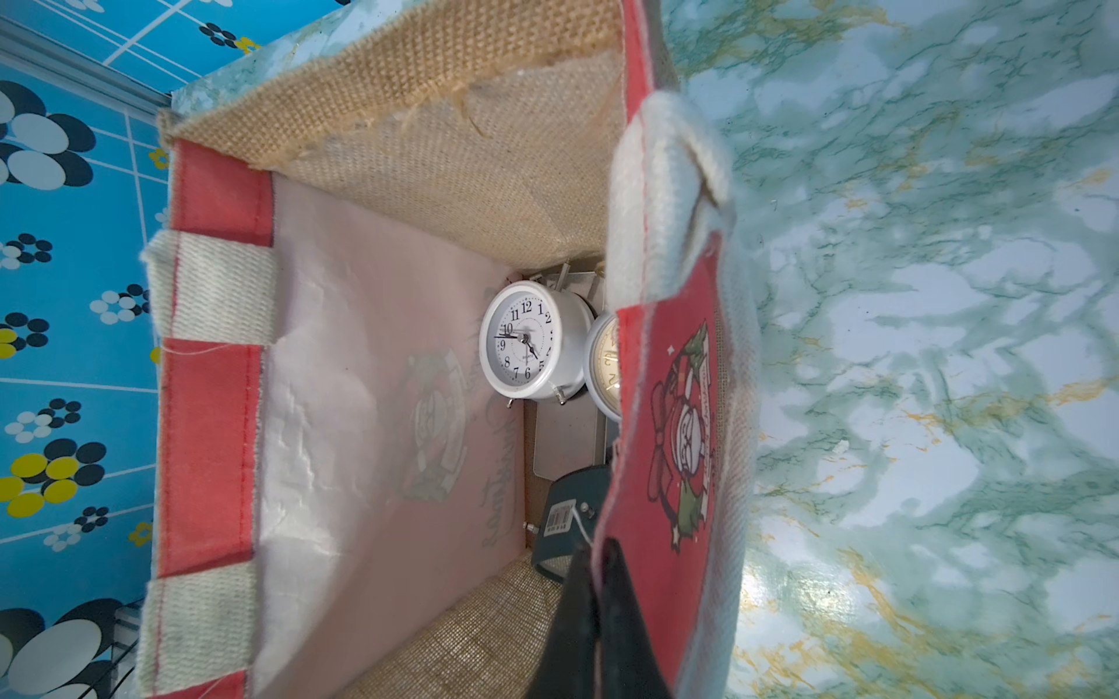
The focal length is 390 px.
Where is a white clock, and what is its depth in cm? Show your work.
Position in the image: (534, 321)
Edge pixels: (480, 334), (584, 348)
Apparent size = sqrt((584 - 480)^2 + (348 - 334)^2) = 105 px
Physical size ≈ 8.0 cm
Depth = focal length * physical size / apparent size = 390 * 8.0 / 105 = 29.7 cm
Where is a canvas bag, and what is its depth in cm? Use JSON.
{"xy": [340, 498], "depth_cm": 20.2}
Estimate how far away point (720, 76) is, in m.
0.312
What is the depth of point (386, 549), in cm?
23.6
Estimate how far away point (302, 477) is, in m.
0.188
